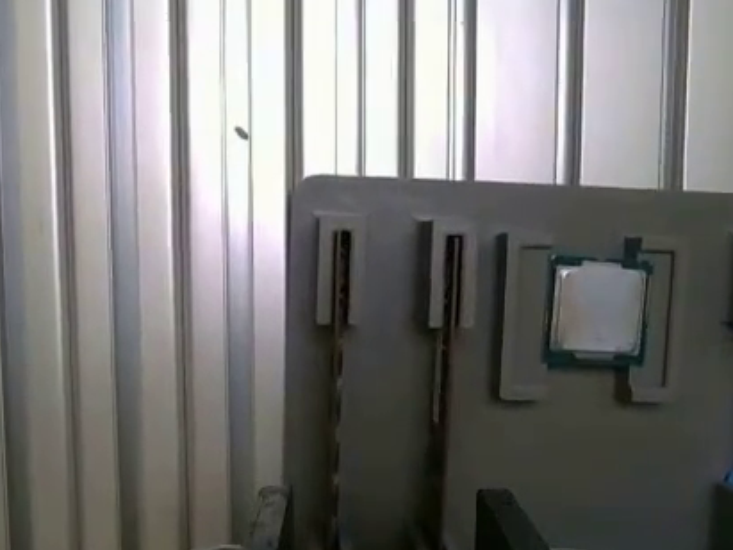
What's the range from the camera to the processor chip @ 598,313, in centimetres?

About 24.4 centimetres

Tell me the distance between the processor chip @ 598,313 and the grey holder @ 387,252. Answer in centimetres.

About 7.5 centimetres

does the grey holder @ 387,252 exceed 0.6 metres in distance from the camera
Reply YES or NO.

NO

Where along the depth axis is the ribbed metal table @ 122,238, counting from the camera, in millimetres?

About 245 millimetres

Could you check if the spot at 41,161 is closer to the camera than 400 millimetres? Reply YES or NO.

YES

